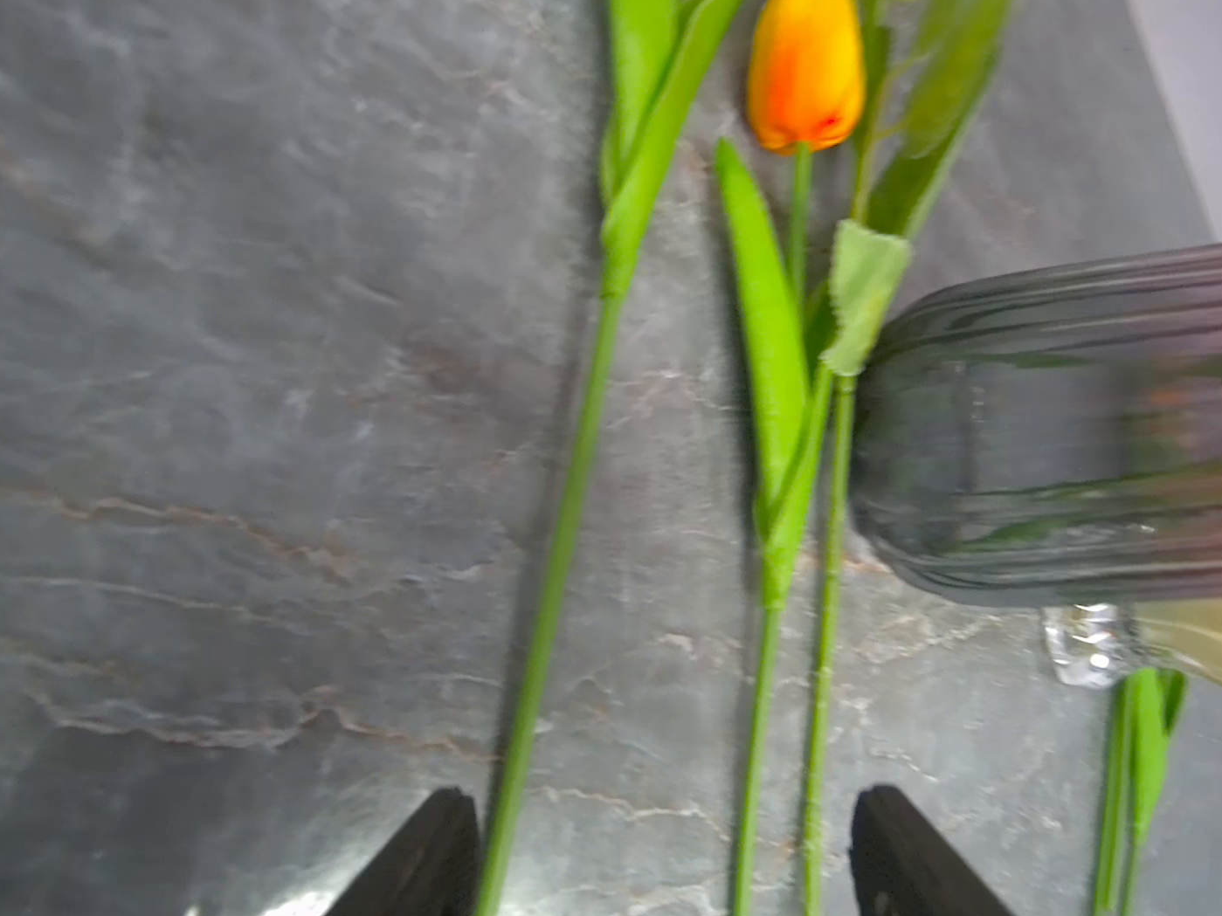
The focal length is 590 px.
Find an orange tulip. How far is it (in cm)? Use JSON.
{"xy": [808, 46], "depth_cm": 15.8}
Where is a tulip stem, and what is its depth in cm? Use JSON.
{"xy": [802, 152], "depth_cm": 17.0}
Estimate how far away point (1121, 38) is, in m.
0.40
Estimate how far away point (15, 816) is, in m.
0.09
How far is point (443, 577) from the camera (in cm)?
12.5
